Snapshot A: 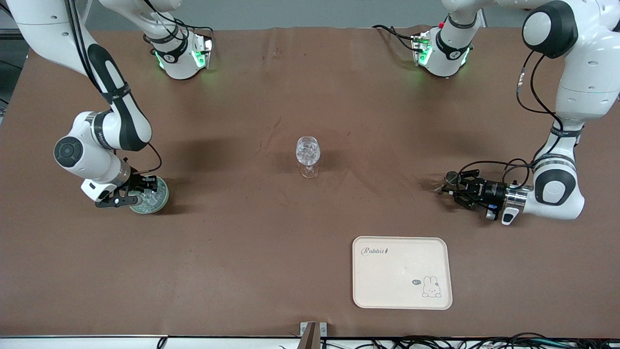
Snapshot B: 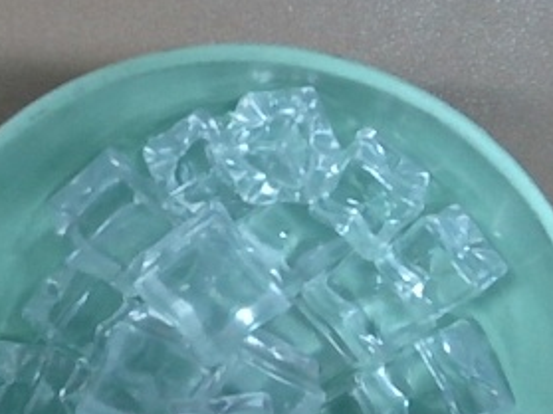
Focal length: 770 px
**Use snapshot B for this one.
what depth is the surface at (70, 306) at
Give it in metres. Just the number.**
0.166

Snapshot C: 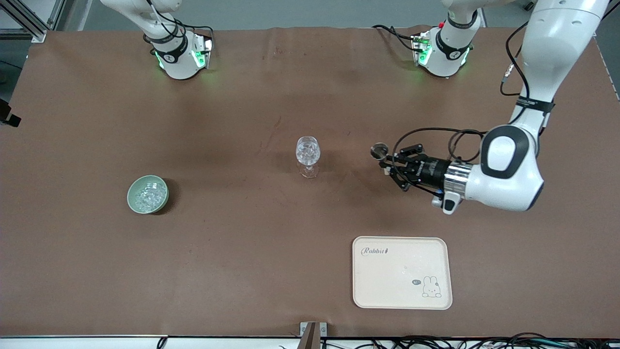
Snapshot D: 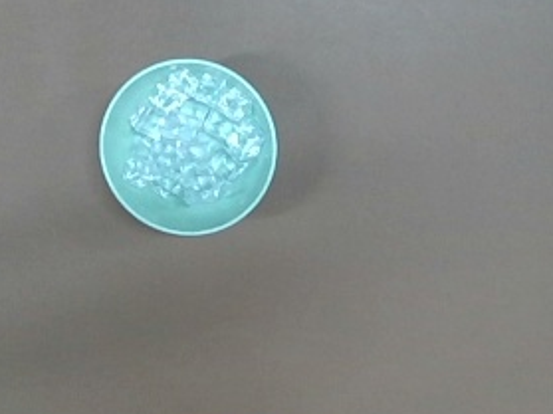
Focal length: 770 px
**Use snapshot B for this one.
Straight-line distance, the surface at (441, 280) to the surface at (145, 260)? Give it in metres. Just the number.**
0.063

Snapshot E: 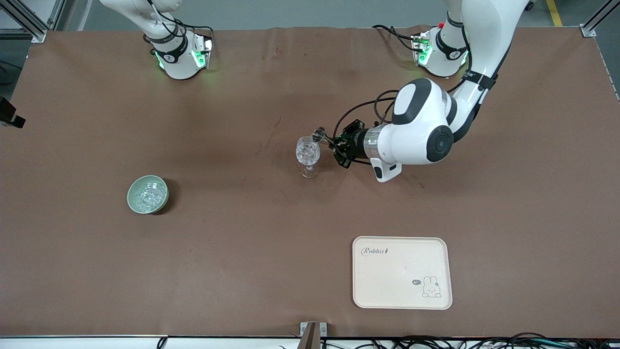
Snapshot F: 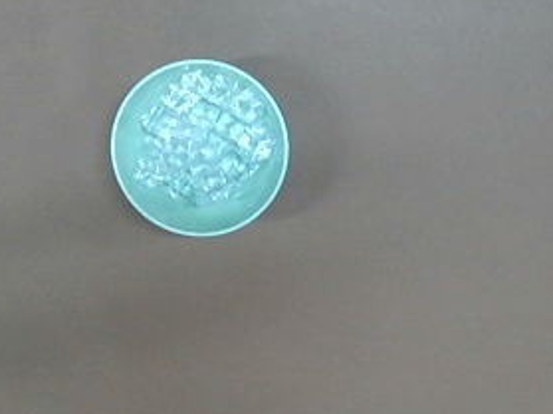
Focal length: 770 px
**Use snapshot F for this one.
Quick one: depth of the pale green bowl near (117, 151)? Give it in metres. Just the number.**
0.579

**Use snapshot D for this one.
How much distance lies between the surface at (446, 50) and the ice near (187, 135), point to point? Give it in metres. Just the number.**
0.216

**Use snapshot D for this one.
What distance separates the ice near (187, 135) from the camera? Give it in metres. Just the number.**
0.598

